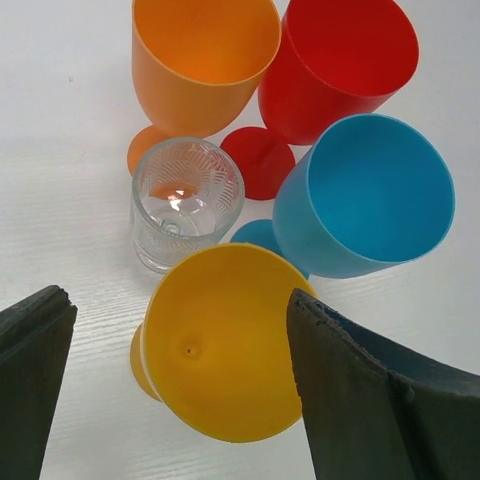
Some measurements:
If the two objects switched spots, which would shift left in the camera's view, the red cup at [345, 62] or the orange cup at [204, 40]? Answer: The red cup.
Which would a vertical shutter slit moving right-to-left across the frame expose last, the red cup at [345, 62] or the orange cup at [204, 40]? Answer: The orange cup.
